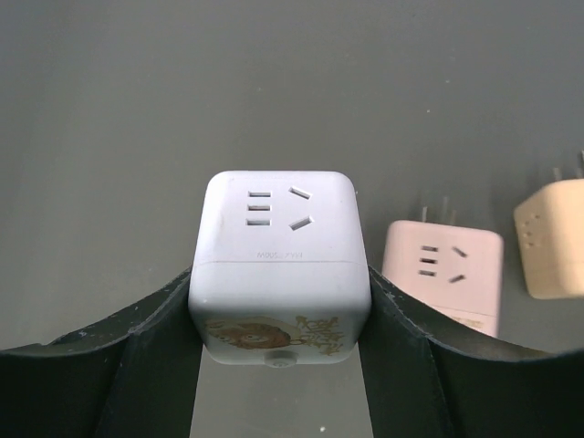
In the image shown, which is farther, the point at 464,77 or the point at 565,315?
the point at 464,77

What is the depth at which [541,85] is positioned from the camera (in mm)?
247

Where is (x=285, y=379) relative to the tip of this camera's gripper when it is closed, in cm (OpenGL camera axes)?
(-0.1, -8.4, -8.7)

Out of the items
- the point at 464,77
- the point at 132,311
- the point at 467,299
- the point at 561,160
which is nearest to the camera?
the point at 132,311

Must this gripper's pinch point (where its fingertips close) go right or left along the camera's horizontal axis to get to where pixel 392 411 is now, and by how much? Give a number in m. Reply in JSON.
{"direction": "right", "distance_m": 0.031}

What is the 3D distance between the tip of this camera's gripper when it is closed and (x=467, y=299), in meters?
0.09

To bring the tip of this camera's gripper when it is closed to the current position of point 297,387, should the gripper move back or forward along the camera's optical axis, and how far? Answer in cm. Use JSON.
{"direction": "forward", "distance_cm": 8.4}

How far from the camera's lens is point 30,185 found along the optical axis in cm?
32.4

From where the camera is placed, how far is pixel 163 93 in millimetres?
317

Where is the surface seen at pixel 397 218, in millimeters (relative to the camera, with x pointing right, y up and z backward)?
(72, 2, -245)

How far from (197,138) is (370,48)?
0.517ft

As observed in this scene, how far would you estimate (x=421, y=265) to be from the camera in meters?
0.18

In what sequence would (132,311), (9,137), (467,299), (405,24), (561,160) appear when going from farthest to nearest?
(9,137) → (405,24) → (561,160) → (467,299) → (132,311)

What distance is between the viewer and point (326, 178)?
133mm

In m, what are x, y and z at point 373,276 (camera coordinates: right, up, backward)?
(0.029, -0.019, -0.125)

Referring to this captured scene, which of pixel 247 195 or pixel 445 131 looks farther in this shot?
pixel 445 131

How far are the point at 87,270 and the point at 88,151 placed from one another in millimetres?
109

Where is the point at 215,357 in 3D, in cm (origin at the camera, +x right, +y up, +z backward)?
(-2.7, -4.7, -12.4)

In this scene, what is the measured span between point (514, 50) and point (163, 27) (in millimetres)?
301

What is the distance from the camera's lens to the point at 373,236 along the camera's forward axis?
0.805 feet

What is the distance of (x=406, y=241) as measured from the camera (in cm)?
18.6

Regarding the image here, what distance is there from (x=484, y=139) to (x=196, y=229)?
0.718 ft

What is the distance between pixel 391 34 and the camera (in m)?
0.28

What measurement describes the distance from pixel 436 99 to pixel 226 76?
0.17 meters

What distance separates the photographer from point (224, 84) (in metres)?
0.30

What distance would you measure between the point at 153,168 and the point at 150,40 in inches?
5.29

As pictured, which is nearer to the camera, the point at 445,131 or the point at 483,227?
the point at 483,227
